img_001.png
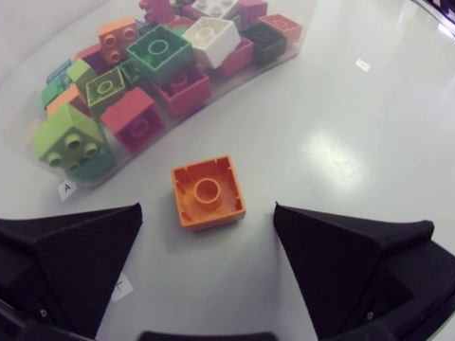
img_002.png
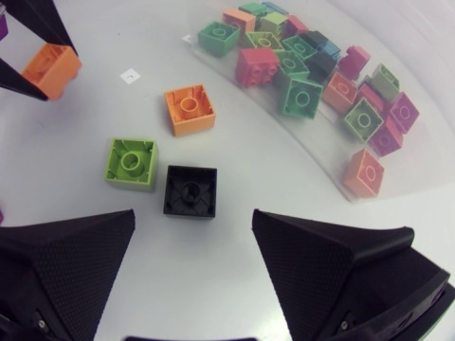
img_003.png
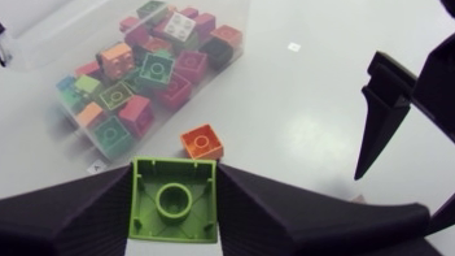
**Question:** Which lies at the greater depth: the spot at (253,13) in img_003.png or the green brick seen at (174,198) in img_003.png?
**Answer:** the spot at (253,13) in img_003.png

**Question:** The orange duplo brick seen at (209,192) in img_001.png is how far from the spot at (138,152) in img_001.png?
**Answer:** 6.0 cm

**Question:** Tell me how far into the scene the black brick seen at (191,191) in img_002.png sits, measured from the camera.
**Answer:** 13.5 cm

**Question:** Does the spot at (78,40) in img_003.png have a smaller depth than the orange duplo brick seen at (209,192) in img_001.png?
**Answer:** no

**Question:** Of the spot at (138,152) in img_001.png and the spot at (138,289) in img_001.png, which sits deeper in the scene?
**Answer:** the spot at (138,152) in img_001.png

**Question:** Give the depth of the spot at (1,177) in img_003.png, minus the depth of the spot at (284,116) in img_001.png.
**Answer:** 12.3 cm

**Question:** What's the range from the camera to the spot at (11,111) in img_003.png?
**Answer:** 33.2 cm

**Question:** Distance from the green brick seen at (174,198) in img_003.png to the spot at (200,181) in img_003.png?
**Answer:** 1.2 cm

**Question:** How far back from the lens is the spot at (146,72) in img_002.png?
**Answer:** 18.4 cm

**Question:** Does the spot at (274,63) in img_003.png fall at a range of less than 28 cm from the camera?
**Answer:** no

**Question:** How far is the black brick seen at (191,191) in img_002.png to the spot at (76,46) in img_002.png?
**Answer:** 23.9 cm

